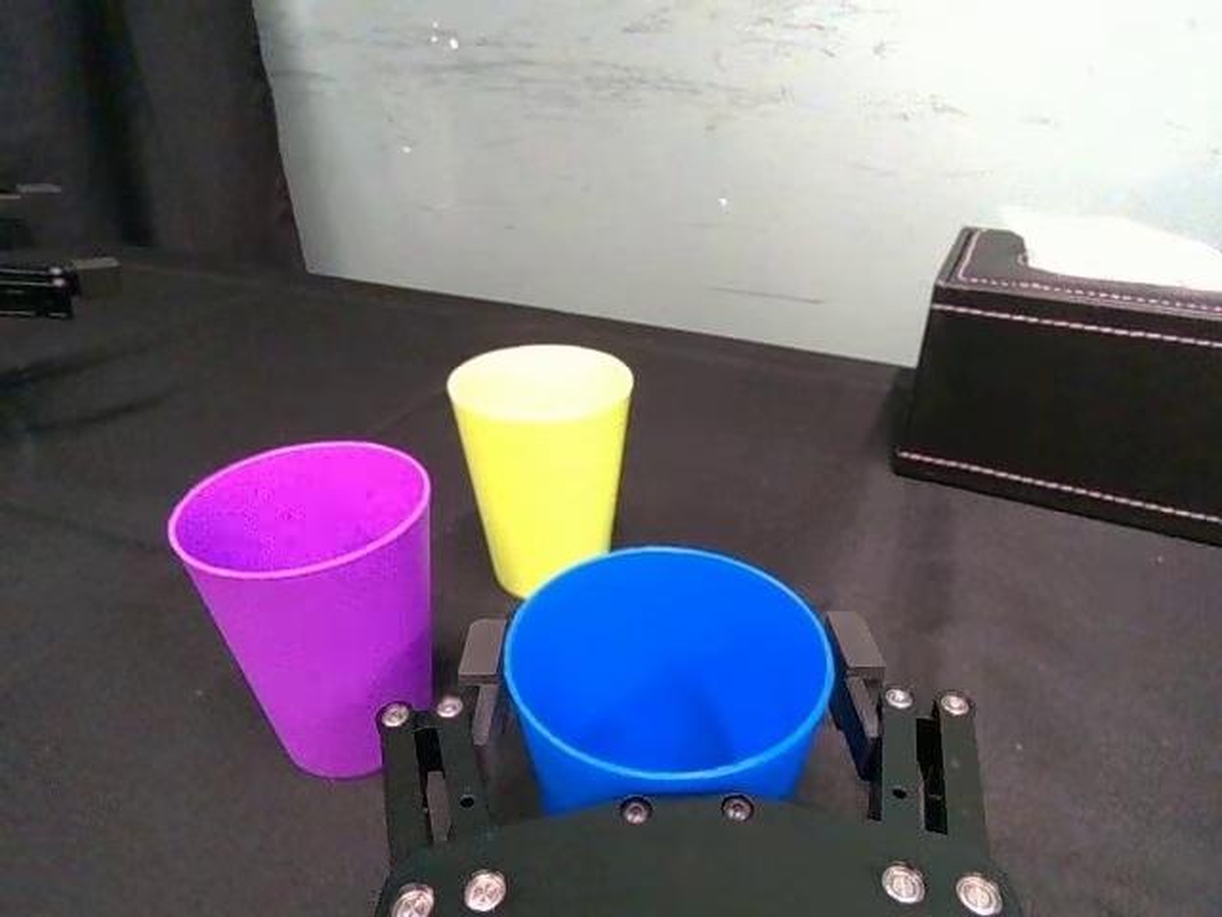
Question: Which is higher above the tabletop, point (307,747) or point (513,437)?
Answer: point (513,437)

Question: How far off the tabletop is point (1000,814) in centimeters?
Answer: approximately 0.0 cm

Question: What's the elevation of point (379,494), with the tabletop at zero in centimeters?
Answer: approximately 6.5 cm

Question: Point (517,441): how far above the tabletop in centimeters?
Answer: approximately 7.4 cm

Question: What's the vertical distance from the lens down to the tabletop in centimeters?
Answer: approximately 18.5 cm

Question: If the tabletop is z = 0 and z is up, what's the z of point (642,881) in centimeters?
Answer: approximately 9.0 cm

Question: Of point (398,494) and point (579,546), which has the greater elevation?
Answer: point (398,494)

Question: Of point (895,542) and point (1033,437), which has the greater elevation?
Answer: point (1033,437)

